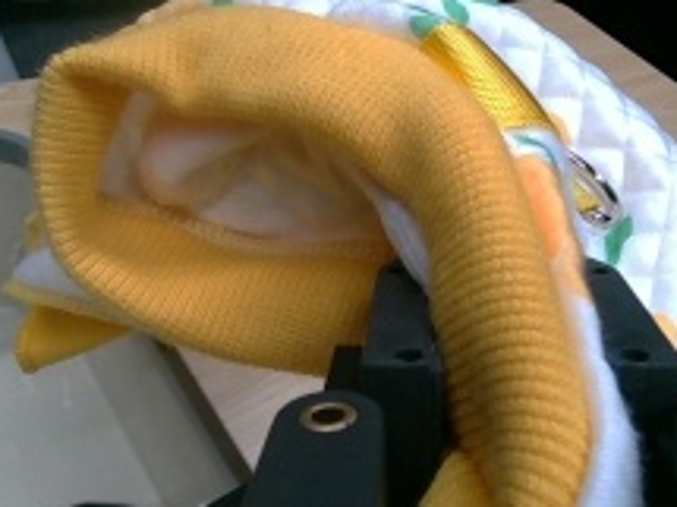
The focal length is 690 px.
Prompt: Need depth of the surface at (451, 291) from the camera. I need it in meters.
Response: ~0.081 meters.

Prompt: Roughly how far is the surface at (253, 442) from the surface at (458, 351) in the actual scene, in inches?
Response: ~8.4 inches.

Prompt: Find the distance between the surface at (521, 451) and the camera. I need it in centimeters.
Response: ~6.9 centimeters.

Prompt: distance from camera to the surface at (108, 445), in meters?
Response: ~0.268 meters.

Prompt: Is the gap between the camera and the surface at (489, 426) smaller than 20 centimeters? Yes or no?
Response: Yes.

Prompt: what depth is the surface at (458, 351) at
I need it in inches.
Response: ~3.1 inches.

